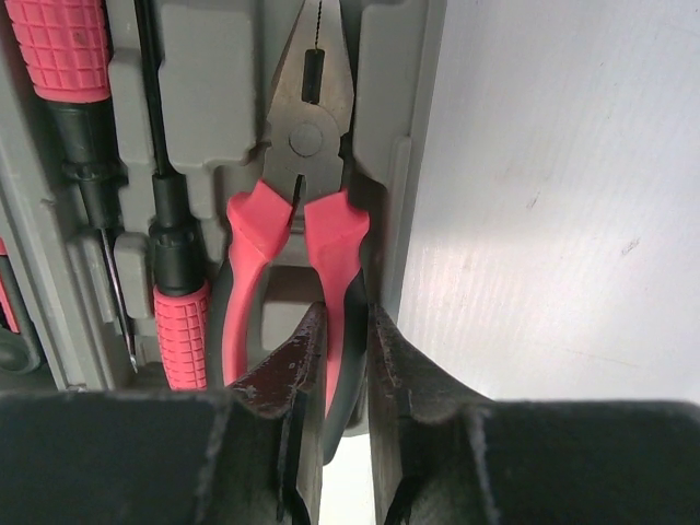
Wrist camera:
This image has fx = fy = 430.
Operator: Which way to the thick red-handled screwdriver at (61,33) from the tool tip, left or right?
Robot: left
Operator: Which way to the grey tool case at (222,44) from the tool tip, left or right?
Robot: left
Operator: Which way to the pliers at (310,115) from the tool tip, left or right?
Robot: left
